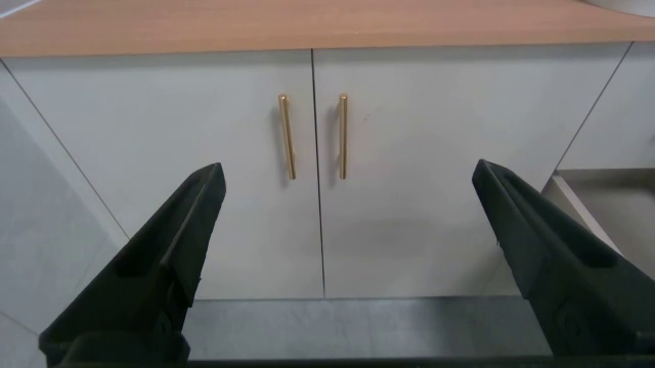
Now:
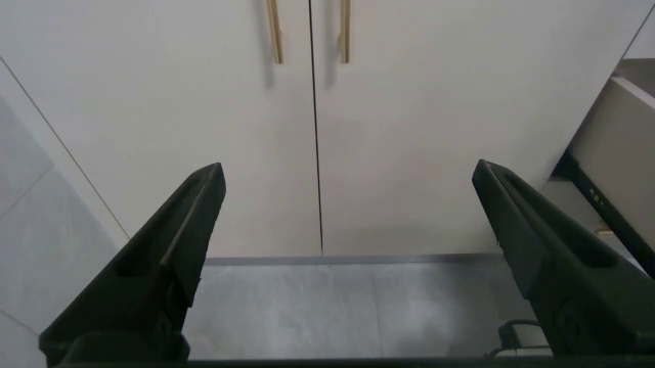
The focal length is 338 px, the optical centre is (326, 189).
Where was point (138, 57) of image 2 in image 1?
[182, 169]
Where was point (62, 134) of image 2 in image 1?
[116, 215]
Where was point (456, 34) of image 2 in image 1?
[429, 154]
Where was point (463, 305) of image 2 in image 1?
[444, 336]
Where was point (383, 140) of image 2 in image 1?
[374, 219]
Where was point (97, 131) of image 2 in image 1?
[144, 213]
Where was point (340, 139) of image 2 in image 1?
[339, 218]
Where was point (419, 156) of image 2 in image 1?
[403, 229]
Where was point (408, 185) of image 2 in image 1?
[395, 248]
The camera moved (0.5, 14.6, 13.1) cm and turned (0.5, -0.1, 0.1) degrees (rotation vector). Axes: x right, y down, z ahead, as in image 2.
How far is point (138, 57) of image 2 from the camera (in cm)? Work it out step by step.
Match in image 1: (182, 169)
Lens distortion: small
Without the rotation = (182, 169) rotated by (-0.5, 0.1, -0.1) degrees = (183, 172)
Disparity in y = 172 − 57 = 115 px
Pixels from centre = 172 − 189 = -17 px
Depth = (focal length × move down − pixels from centre × move ahead) ÷ disparity = (338 × 14.6 − (-17) × 13.1) ÷ 115 = (4934.8 − (-222.7)) ÷ 115 = 5157.5 ÷ 115 = 44.8 cm
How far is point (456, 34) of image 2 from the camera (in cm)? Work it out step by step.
Match in image 1: (429, 154)
Lens distortion: small
Without the rotation = (429, 154) rotated by (-0.5, 0.1, -0.1) degrees = (429, 157)
Disparity in y = 157 − 34 = 123 px
Pixels from centre = 157 − 189 = -32 px
Depth = (focal length × move down − pixels from centre × move ahead) ÷ disparity = (338 × 14.6 − (-32) × 13.1) ÷ 123 = (4934.8 − (-419.2)) ÷ 123 = 5354 ÷ 123 = 43.5 cm
